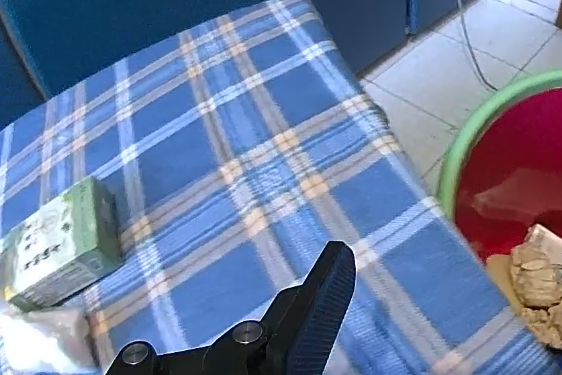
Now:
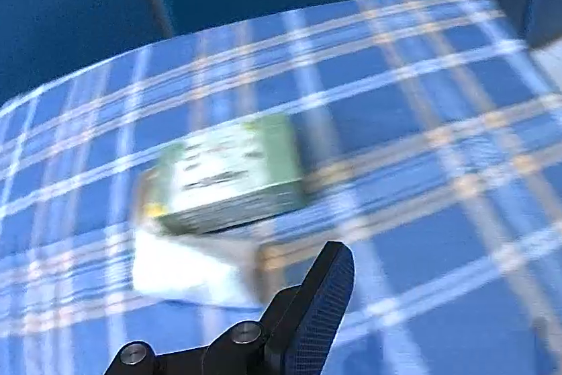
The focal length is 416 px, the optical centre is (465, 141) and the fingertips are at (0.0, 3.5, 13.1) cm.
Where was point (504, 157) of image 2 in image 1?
[294, 181]
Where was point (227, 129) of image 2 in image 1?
[51, 203]
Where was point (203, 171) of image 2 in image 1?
[35, 248]
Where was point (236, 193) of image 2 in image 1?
[56, 267]
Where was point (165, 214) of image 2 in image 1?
[13, 296]
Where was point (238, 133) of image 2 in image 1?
[58, 206]
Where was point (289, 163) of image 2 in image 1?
[91, 230]
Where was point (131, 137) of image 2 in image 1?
[1, 221]
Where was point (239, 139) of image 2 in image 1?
[58, 212]
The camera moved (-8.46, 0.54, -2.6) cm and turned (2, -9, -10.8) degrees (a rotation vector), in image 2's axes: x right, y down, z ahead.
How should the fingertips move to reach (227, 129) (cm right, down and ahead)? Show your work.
Match in image 1: (51, 203)
Lens distortion: too large to triangulate
Depth by eye ~ 21.0 cm
Right of the camera ~ -13.6 cm
Down from the camera ~ -0.7 cm
From the fingertips = (right, down, depth) - fingertips = (-13.6, -0.7, 21.0) - (0.0, 3.5, 13.1) = (-13.6, -4.2, 7.9) cm
Between the fingers? no
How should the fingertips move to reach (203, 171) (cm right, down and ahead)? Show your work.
Match in image 1: (35, 248)
Lens distortion: too large to triangulate
Depth by eye ~ 18.8 cm
Right of the camera ~ -13.9 cm
Down from the camera ~ 1.6 cm
From the fingertips = (right, down, depth) - fingertips = (-13.9, 1.6, 18.8) - (0.0, 3.5, 13.1) = (-13.9, -1.9, 5.7) cm
Between the fingers? no
